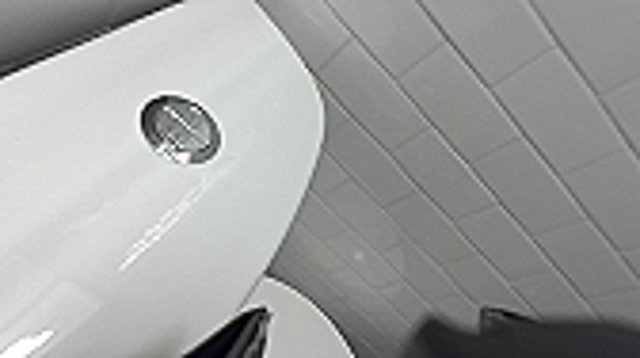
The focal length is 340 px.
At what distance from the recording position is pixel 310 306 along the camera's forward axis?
0.714 metres

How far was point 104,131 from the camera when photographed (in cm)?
21.7

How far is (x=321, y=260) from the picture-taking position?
0.708m

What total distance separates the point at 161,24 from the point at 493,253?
1.777 feet

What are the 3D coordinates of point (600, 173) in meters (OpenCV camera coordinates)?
(0.346, -0.017, 0.409)

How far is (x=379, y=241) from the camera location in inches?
24.15

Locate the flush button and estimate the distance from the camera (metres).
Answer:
(180, 127), 0.253 metres

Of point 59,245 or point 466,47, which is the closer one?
point 59,245

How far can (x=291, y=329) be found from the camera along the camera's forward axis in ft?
2.176

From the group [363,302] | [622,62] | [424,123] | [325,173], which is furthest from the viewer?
[363,302]

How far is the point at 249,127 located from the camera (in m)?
0.299

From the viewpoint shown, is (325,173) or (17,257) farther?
(325,173)

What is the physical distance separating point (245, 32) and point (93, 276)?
282 millimetres

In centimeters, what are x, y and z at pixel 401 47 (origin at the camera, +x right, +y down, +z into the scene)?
(10.4, -16.7, 40.5)

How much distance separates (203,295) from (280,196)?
105 mm

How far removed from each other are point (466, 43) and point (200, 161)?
31.7cm

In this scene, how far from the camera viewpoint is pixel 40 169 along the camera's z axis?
0.185m

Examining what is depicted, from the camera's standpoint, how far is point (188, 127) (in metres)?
0.257
